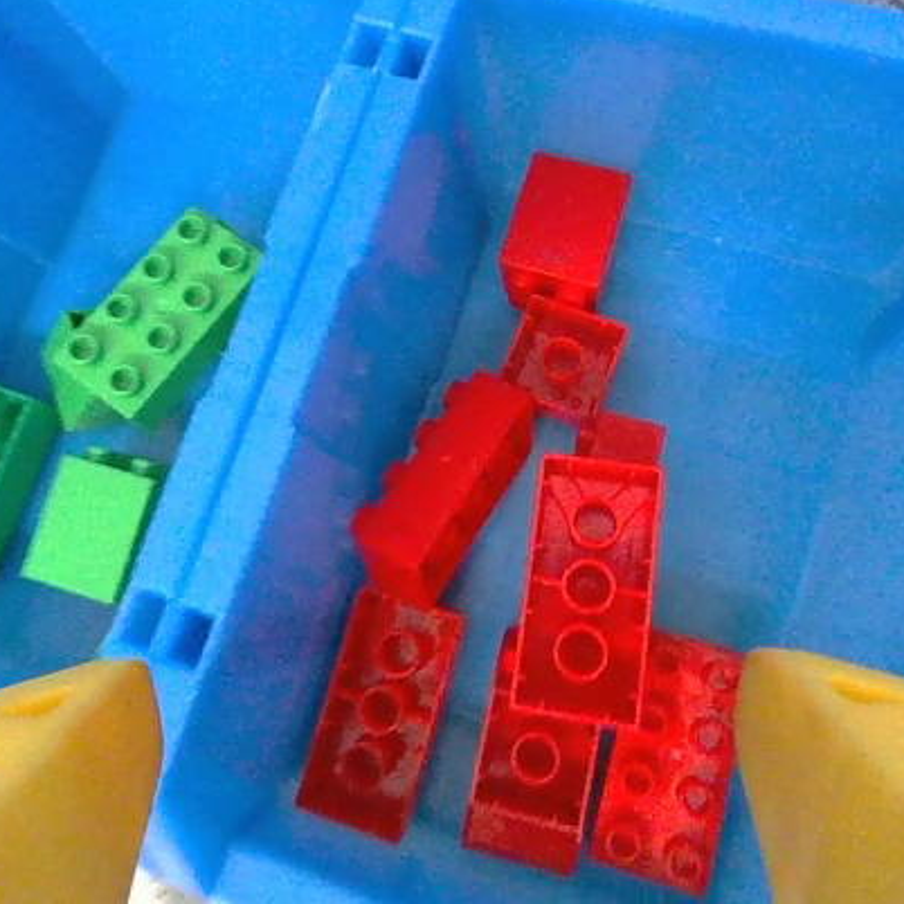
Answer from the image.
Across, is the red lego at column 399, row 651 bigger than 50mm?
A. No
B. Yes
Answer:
A.
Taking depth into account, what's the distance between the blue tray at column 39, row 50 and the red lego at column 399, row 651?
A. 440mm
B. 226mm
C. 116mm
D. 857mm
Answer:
B.
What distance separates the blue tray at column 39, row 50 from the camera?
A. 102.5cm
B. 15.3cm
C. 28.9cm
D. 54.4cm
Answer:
C.
